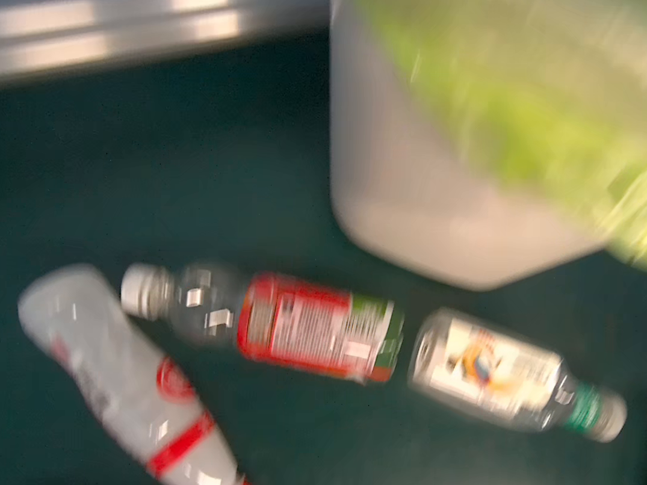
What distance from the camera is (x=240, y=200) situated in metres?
0.41

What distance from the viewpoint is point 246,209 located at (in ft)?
1.32

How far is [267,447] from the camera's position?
0.34m

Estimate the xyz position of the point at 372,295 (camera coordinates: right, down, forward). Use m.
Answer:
(0.049, 0.049, 0.382)

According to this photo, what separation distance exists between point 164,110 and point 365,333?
10.96 inches

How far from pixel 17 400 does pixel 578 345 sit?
1.624 feet

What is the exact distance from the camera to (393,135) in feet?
0.64

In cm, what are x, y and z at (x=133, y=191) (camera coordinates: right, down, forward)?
(-16.1, -4.0, 40.5)

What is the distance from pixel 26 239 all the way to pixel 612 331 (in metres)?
0.56

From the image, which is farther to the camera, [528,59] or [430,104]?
[430,104]

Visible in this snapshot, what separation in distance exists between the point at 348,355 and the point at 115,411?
0.527ft

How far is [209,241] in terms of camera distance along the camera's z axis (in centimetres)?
39.4

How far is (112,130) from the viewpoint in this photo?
1.382 ft

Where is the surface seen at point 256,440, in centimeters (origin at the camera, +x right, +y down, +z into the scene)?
(-5.3, 15.6, 34.5)

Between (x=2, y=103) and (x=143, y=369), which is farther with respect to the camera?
(x=2, y=103)

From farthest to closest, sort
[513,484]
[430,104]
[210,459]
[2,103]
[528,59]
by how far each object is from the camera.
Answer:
[2,103] > [513,484] > [210,459] > [430,104] > [528,59]

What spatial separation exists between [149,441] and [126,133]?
257 millimetres

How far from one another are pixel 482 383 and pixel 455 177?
0.622 feet

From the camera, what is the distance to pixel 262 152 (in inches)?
16.57

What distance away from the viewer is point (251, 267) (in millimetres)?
388

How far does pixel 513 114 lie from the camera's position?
12.3cm

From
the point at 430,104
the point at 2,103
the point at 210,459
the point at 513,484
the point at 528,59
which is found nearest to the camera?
the point at 528,59

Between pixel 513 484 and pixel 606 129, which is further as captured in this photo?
pixel 513 484
